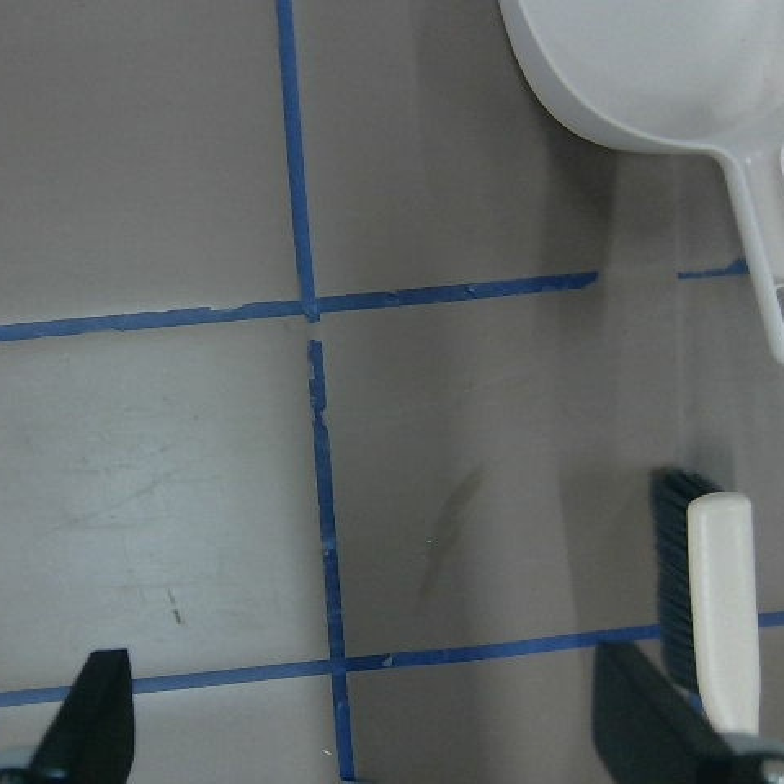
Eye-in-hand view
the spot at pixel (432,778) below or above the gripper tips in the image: Below.
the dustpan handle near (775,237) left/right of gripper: Right.
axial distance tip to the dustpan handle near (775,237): 27 cm.
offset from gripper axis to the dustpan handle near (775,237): 24 cm right, then 11 cm up.
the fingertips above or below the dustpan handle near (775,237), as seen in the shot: Below.
